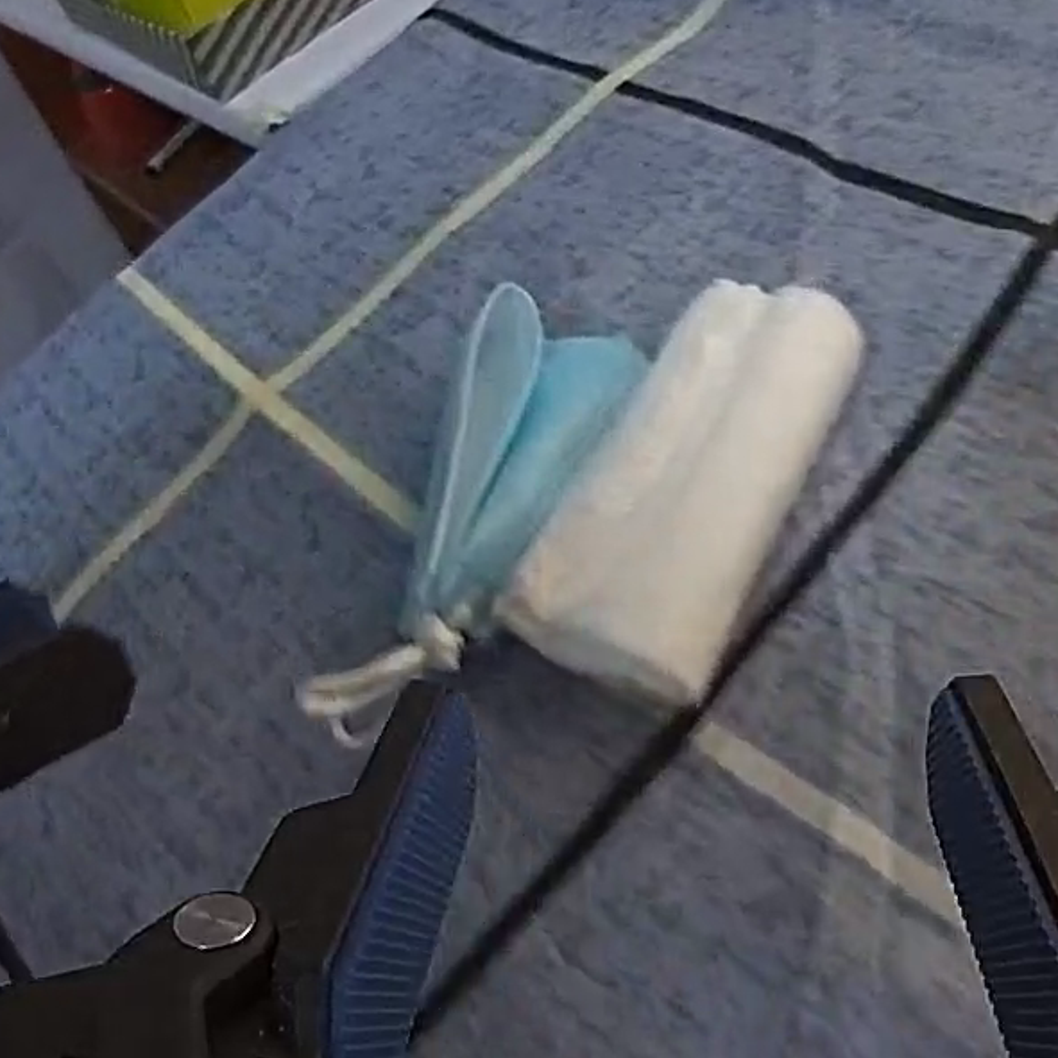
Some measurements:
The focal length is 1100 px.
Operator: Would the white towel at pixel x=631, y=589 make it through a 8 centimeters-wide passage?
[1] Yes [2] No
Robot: [1] Yes
